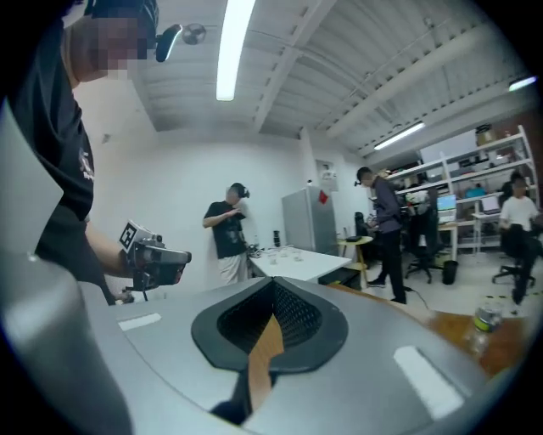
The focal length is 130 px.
* **sensor-to-surface at (315, 124) distance:** 2.16 m
* **farther object (the surface at (381, 285) | the surface at (343, 104)):** The surface at (343, 104)
* **farther of the surface at (159, 189) and the surface at (337, 227):** The surface at (337, 227)
* **the surface at (303, 180) z distance from camera:** 2.21 m
* **distance the surface at (303, 180) to the surface at (159, 189):** 2.24 m
* **distance from camera to the surface at (245, 254):** 1.42 m
